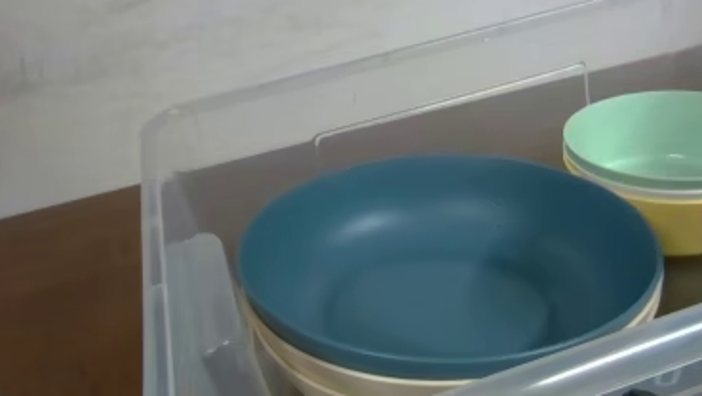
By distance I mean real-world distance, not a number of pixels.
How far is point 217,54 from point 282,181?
23.9 cm

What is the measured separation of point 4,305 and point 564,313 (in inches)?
15.60

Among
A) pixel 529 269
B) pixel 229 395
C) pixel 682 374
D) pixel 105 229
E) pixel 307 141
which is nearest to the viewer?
pixel 682 374

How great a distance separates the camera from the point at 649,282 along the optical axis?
0.26 metres

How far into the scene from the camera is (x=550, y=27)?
408 mm

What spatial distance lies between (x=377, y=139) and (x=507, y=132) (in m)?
0.09

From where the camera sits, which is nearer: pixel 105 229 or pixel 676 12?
pixel 676 12

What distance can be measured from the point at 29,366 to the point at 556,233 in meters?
0.34

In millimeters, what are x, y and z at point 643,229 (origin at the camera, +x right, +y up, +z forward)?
(142, -15, 305)

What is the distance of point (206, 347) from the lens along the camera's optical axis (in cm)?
22.2

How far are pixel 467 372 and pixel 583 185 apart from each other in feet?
0.58

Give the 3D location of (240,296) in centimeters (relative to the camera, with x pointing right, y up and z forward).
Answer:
(-5.4, -4.8, 30.0)

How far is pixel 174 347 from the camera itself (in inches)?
7.09

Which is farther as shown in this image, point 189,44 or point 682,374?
point 189,44

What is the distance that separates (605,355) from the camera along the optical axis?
0.486 ft

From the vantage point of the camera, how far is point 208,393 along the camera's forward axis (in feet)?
0.66

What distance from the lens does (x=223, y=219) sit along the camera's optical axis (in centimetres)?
39.0

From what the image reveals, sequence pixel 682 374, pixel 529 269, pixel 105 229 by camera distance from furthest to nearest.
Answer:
pixel 105 229, pixel 529 269, pixel 682 374

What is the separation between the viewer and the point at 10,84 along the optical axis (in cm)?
54.9

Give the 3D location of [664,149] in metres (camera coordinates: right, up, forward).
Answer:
(0.215, 0.033, 0.434)

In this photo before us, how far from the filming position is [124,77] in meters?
0.57

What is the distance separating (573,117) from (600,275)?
0.414 ft

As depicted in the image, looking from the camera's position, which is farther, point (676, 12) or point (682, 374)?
point (676, 12)
